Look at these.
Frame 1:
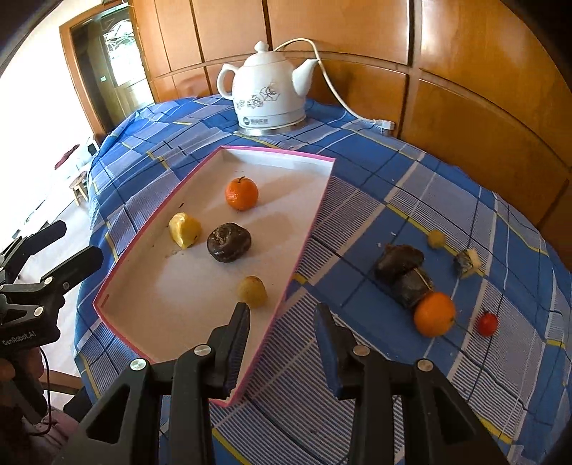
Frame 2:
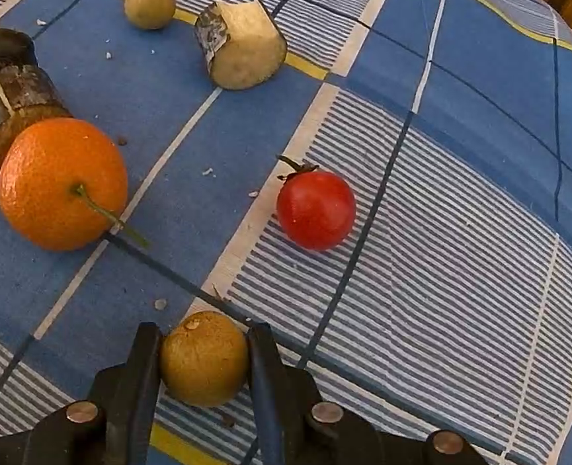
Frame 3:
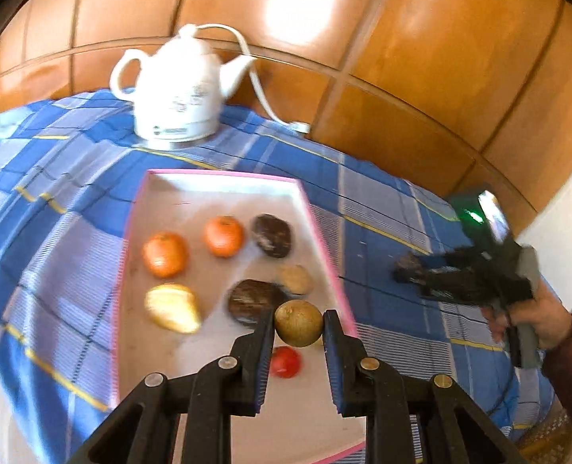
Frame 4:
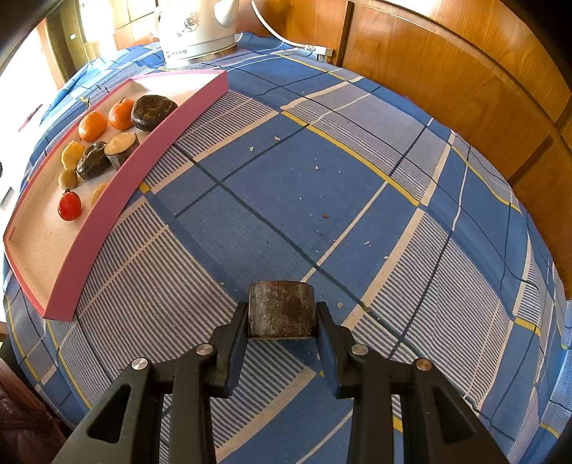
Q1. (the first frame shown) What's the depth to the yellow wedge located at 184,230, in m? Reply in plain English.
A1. The depth is 0.223 metres.

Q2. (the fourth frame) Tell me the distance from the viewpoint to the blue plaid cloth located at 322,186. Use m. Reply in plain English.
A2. The camera is 0.167 metres from the blue plaid cloth located at 322,186.

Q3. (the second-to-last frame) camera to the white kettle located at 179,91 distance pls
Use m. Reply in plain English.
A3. About 0.282 metres from the camera.

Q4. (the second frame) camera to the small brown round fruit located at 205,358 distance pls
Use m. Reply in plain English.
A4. It's roughly 0.103 metres from the lens.

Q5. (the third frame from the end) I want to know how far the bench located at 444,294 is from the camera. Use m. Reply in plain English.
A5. It's about 0.148 metres away.

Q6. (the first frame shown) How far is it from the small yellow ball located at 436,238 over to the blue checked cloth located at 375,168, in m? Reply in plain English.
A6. Close to 0.153 metres.

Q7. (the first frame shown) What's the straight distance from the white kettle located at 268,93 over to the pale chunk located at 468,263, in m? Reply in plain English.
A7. About 0.404 metres apart.

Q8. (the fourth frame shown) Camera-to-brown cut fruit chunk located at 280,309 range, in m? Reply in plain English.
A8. It's 0.099 metres away.

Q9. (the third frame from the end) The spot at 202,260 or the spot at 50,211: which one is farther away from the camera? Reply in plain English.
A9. That would be the spot at 202,260.

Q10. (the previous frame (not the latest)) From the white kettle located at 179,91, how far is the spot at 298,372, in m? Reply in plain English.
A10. The distance is about 0.372 metres.

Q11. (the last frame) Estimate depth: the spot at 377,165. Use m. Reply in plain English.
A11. Close to 0.181 metres.

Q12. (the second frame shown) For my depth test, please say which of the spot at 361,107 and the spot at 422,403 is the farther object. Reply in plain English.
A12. The spot at 361,107 is deeper.

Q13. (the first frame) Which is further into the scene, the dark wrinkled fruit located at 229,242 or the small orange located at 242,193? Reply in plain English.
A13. The small orange is deeper.

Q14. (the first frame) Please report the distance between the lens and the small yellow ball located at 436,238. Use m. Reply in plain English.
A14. It's roughly 0.210 metres from the lens.

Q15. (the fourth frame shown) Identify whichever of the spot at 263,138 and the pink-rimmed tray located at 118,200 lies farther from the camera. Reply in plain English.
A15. The spot at 263,138 is the farther one.

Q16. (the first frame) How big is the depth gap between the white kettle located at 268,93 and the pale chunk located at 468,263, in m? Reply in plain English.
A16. It's 0.149 metres deeper.

